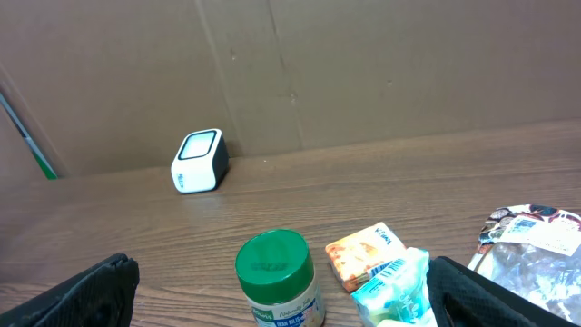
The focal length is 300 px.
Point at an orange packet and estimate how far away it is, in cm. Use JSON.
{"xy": [365, 252], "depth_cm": 30.6}
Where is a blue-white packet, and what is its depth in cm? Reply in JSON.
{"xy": [394, 290], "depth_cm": 23.6}
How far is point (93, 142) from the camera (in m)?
0.82
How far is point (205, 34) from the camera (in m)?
0.59
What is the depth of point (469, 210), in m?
0.36
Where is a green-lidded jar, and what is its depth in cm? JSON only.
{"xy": [275, 278], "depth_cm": 23.0}
